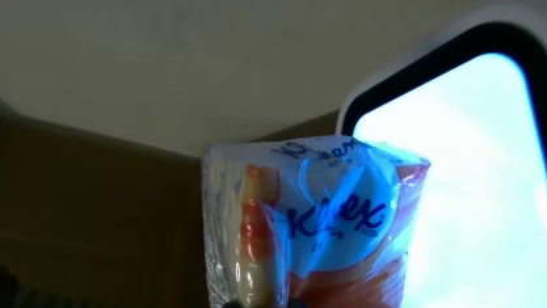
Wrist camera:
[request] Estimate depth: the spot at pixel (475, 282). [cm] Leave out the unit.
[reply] 9.6
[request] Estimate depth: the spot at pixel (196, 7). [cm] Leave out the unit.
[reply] 24.0
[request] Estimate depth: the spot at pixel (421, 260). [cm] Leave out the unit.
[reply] 10.9
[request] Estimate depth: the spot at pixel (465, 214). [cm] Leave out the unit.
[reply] 9.9
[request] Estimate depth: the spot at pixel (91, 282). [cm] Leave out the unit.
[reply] 81.8
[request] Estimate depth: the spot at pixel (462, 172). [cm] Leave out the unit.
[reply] 9.9
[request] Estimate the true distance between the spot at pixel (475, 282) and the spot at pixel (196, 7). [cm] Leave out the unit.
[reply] 20.2
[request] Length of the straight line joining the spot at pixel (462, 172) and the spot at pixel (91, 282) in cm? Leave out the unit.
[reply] 86.4
